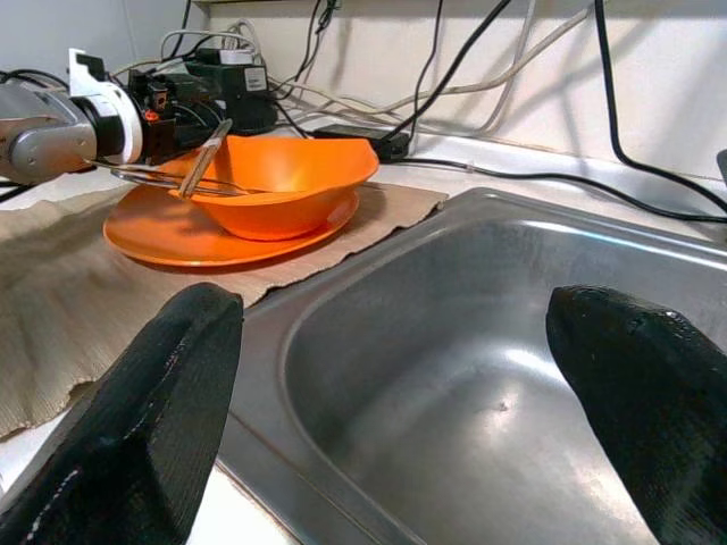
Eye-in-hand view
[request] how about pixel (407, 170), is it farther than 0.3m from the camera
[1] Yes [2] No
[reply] 1
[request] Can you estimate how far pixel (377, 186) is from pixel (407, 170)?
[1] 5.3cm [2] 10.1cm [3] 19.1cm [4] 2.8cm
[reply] 2
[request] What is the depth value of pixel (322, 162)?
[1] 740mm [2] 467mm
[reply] 2
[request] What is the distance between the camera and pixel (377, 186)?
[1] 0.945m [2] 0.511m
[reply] 2
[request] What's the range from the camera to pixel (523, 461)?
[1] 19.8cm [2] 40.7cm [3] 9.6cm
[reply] 2
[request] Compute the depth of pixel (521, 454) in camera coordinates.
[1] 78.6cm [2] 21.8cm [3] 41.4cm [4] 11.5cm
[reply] 3
